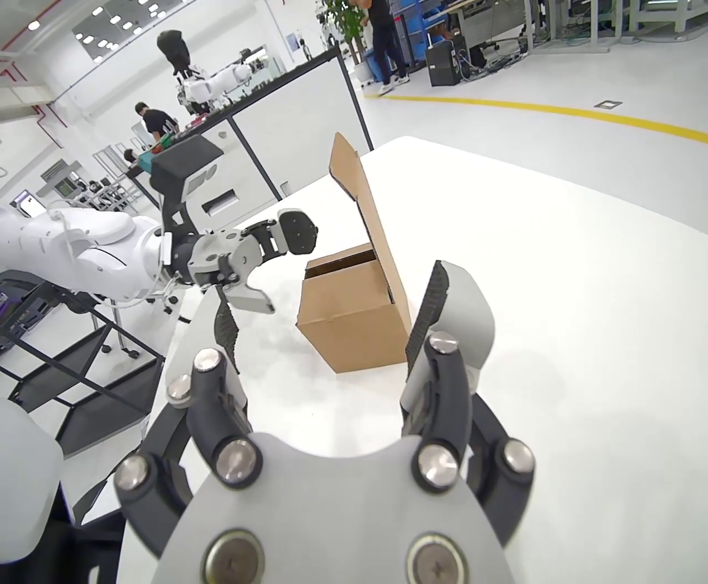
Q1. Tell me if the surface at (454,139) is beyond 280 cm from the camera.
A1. nope

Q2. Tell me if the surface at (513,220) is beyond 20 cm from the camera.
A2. yep

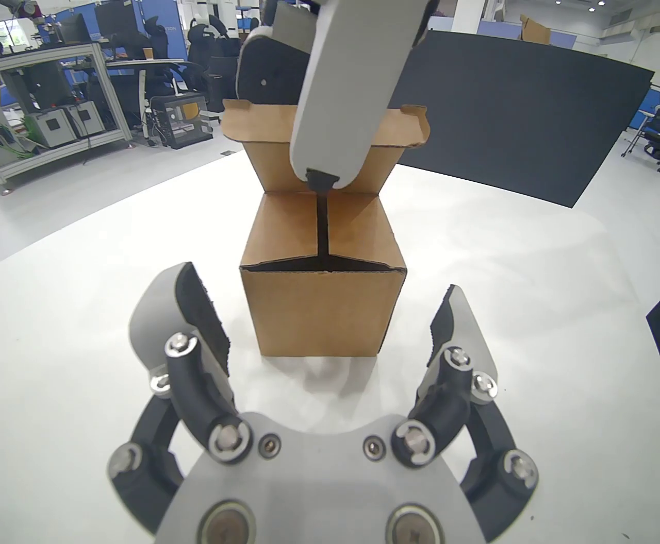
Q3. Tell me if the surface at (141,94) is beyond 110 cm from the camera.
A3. yep

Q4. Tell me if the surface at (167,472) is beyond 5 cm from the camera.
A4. yep

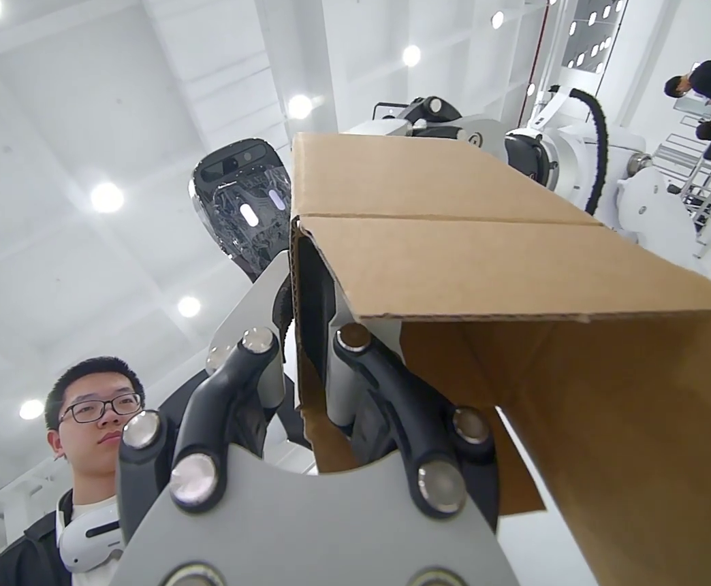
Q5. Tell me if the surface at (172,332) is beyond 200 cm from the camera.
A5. yep

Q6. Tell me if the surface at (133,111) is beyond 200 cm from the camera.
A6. yep

